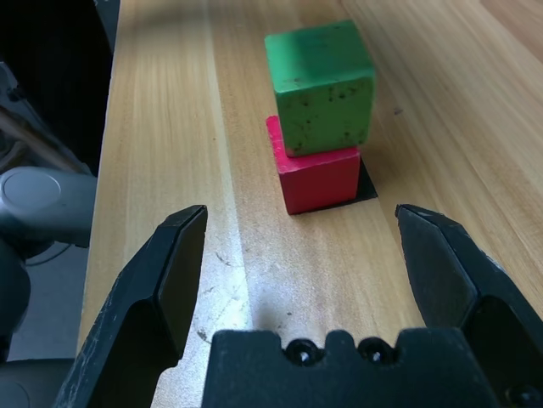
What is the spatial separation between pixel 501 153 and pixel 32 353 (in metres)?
1.107

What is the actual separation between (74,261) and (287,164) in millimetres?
1065

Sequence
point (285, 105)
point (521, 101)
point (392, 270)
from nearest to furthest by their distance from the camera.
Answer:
1. point (285, 105)
2. point (392, 270)
3. point (521, 101)

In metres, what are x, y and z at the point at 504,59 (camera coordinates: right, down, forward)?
(0.163, -0.100, 0.227)

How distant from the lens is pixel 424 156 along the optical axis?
0.638ft

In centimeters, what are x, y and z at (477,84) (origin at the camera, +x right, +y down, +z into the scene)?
(13.9, -8.0, 21.9)

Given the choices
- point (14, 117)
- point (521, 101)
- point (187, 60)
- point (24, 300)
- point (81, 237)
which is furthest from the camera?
point (14, 117)

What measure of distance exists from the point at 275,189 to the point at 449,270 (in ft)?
0.397

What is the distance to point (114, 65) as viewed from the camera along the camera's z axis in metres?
0.291

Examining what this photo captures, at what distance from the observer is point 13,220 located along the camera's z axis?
0.370m

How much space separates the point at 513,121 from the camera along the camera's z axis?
19.9 cm

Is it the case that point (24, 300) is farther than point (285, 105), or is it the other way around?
point (24, 300)

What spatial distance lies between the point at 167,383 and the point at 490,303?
0.438 feet

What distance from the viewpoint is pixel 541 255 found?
155 millimetres

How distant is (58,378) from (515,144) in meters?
0.409

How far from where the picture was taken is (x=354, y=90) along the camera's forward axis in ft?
0.422

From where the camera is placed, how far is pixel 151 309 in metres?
0.077

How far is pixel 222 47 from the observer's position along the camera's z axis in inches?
11.12

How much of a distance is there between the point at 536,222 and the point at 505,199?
0.017m

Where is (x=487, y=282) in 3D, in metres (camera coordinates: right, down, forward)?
(0.052, 0.018, 0.078)

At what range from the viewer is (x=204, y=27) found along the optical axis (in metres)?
0.303

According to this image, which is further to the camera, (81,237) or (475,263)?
(81,237)

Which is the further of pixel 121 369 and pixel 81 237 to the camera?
pixel 81 237
